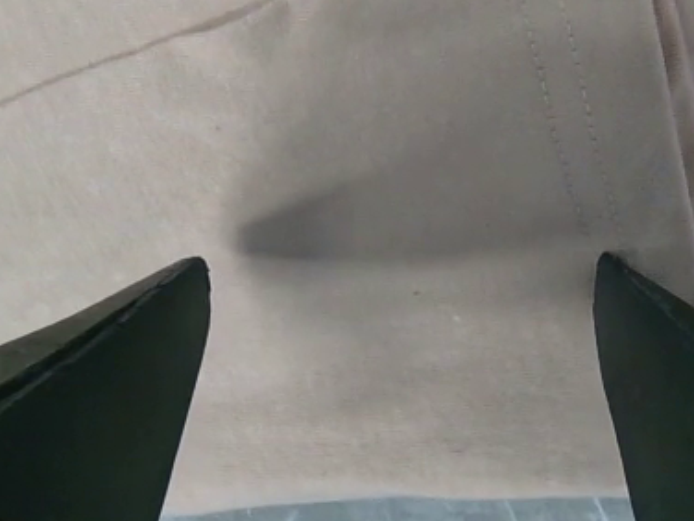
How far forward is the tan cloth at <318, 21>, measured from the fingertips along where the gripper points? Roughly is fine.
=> 3 centimeters ahead.
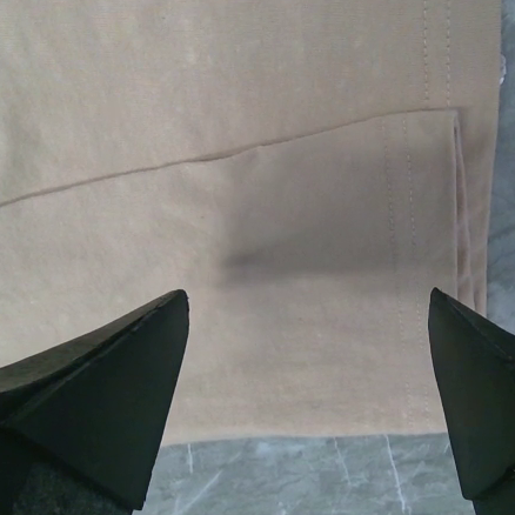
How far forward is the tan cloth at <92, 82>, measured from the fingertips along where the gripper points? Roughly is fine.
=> 5 centimeters ahead.
